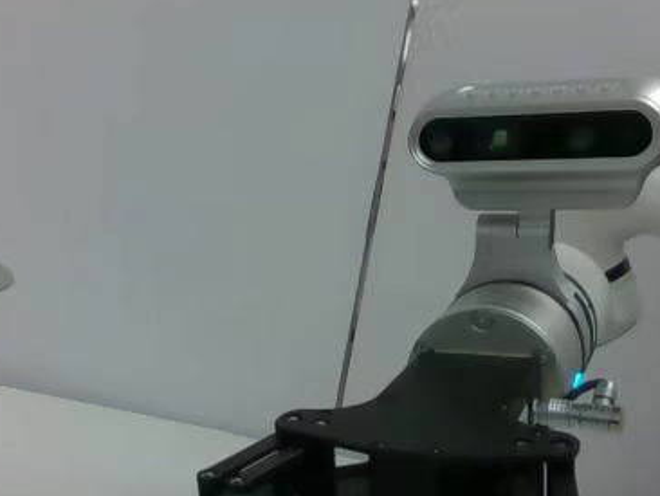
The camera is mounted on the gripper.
What's the range from the camera to point (165, 220)?
87.9 centimeters
what is distance of point (152, 446) to the camera
80.3 centimeters
Can you tell how far point (478, 20) is from the camera?
83.8 centimeters
